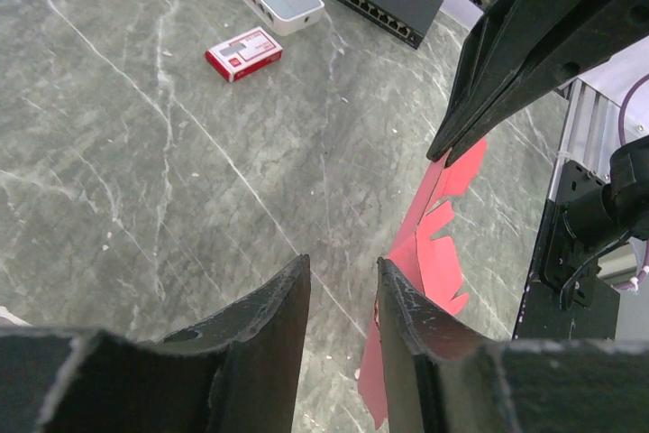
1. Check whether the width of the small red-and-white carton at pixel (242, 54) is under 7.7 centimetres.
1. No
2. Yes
2.
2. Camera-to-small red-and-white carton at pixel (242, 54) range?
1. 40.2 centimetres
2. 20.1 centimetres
1.
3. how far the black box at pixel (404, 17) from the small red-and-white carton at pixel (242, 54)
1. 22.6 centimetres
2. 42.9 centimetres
1.
